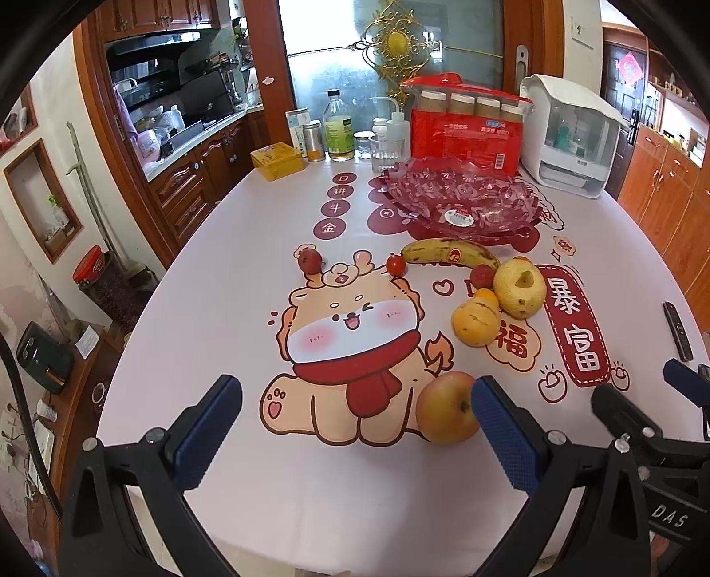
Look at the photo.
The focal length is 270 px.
> Is a yellow pear visible?
yes
> depth from camera for the yellow tin
Use a full sentence.
In this image, the depth of the yellow tin is roughly 59.7cm.
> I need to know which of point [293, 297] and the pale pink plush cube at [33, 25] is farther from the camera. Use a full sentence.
This photo doesn't show any pale pink plush cube.
> Where in the image can you see a red-yellow apple?
[446, 409]
> Point [482, 511] is how far from the camera? Use a full sentence.
From where the picture was taken, point [482, 511] is about 17.5cm away.
